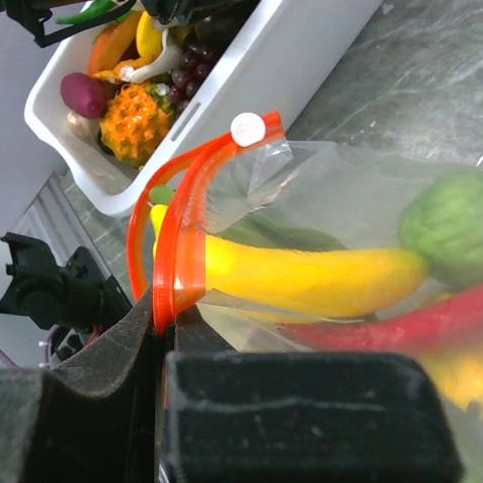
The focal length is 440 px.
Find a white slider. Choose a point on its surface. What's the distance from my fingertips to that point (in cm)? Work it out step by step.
Where the fingertips would meet: at (169, 294), depth ≈ 14.9 cm
White slider: at (247, 128), depth ≈ 20.3 cm
Ahead = object depth - fingertip depth = 20.3 - 14.9 = 5.4 cm
Right of the fingertips ≈ 3.4 cm
Down from the fingertips ≈ -7.0 cm
Straight-line distance = √(ahead² + right² + down²) = √(5.4² + 3.4² + (-7.0)²) = 9.5 cm
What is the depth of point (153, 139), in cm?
51.0
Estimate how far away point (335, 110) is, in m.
0.447
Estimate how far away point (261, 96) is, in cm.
39.8
